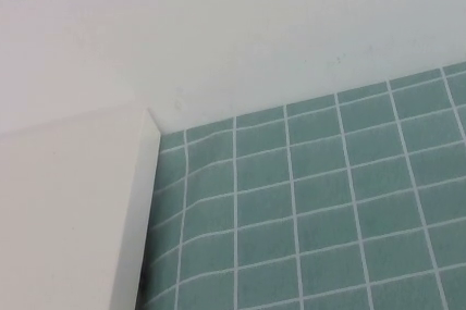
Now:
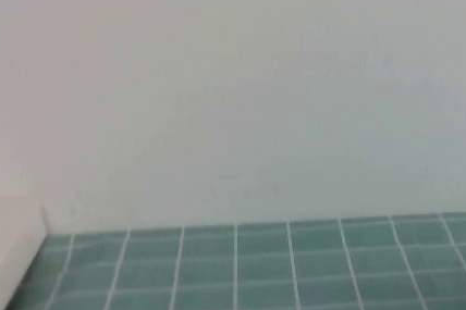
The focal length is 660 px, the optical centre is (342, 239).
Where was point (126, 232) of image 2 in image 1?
[233, 120]
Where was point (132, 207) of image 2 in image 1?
[231, 95]
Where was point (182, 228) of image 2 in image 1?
[284, 107]
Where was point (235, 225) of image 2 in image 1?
[335, 94]
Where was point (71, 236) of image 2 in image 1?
[183, 133]
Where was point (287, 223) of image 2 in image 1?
[388, 83]
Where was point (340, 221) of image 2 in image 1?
[443, 71]
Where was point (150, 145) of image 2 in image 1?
[235, 31]
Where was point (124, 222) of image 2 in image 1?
[227, 110]
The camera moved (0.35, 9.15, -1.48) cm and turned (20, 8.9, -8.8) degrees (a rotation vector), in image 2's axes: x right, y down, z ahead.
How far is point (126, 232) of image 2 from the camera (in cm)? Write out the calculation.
In image 1: (233, 120)
Lens distortion: small
Without the rotation = (233, 120) rotated by (-20, -8.9, 8.8) degrees = (127, 328)
Shift in y = 328 - 232 = 96 px
Pixels from centre = 328 - 239 = 89 px
Depth = (focal length * move down - pixels from centre * move ahead) / shift = (660 * 9.15 - 89 * (-1.48)) / 96 = (6039 - (-131.72)) / 96 = 6170.72 / 96 = 64.3 cm
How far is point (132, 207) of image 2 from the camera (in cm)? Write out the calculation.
In image 1: (231, 95)
Lens distortion: small
Without the rotation = (231, 95) rotated by (-20, -8.9, 8.8) degrees = (131, 303)
Shift in y = 303 - 207 = 96 px
Pixels from centre = 303 - 239 = 64 px
Depth = (focal length * move down - pixels from centre * move ahead) / shift = (660 * 9.15 - 64 * (-1.48)) / 96 = (6039 - (-94.72)) / 96 = 6133.72 / 96 = 63.9 cm
